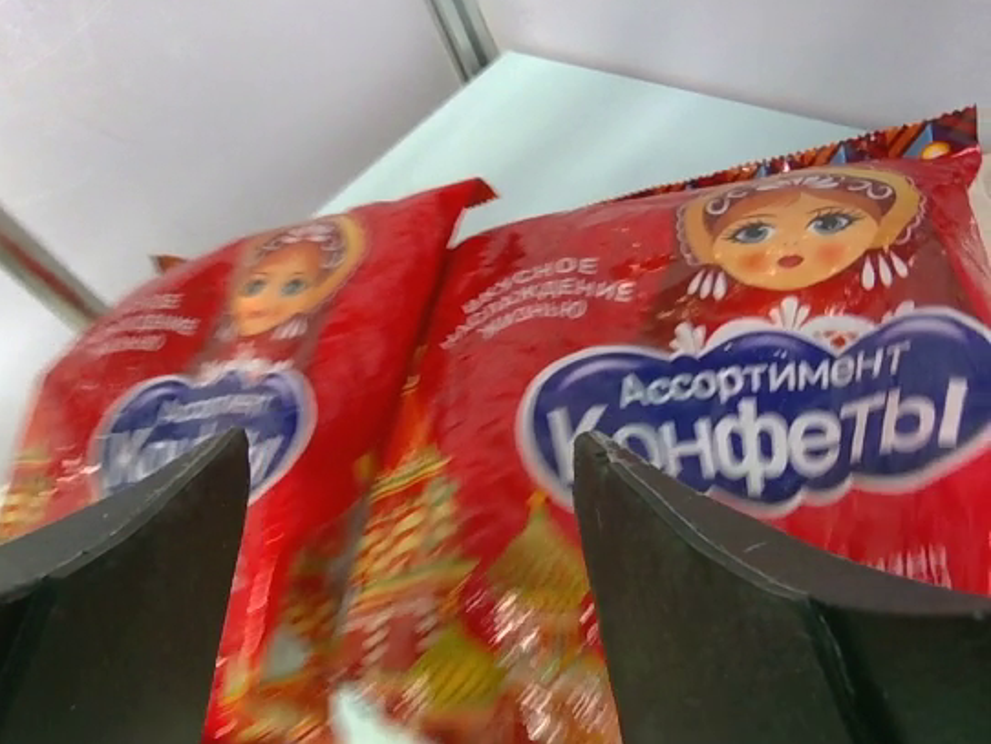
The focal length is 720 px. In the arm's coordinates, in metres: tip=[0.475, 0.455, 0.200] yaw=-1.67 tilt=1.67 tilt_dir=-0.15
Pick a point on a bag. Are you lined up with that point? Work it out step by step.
Bag: at (278, 337)
Spot straight below the gripper: (502, 571)
Offset right in the image ≈ -0.068 m
Offset up in the image ≈ 0.098 m
Image right, in the arm's axes = (cos(yaw), sin(yaw)) = (cos(-1.67), sin(-1.67)) = (-0.099, -0.995)
Image up, in the arm's axes = (-sin(yaw), cos(yaw)) = (0.995, -0.099)
Move = offset right × image right + offset up × image up = -0.068 × (-0.099, -0.995) + 0.098 × (0.995, -0.099) = (0.104, 0.058) m
Target = tip + move = (0.475, 0.455) + (0.104, 0.058) = (0.579, 0.513) m
Length of the move = √(0.104² + 0.058²) = 0.119 m
Lined up (within 0.02 m)? 0.119 ≥ 0.02, so no
